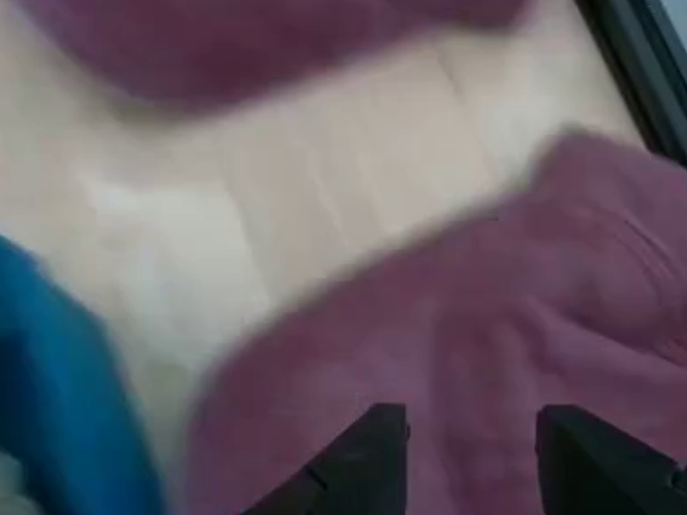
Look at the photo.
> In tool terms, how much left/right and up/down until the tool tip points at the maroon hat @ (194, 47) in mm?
left 86mm, up 73mm
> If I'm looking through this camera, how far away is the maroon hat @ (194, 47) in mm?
about 196mm
